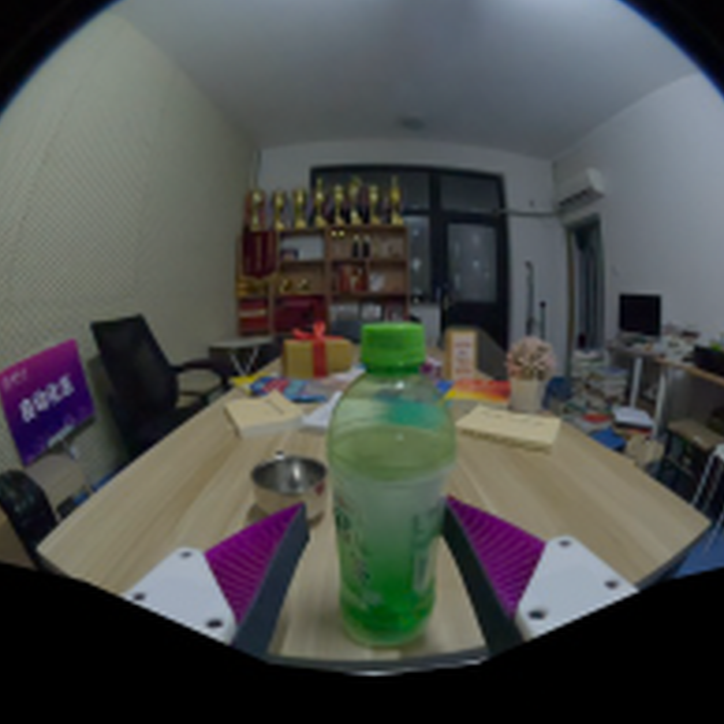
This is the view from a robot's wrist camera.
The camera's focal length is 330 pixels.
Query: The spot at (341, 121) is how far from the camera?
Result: That's 237.0 centimeters.
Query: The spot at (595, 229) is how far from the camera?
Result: That's 243.9 centimeters.
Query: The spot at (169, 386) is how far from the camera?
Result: That's 143.2 centimeters.
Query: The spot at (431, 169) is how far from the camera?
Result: That's 291.4 centimeters.
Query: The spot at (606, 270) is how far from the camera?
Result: That's 223.6 centimeters.
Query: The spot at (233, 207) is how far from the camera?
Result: That's 251.7 centimeters.
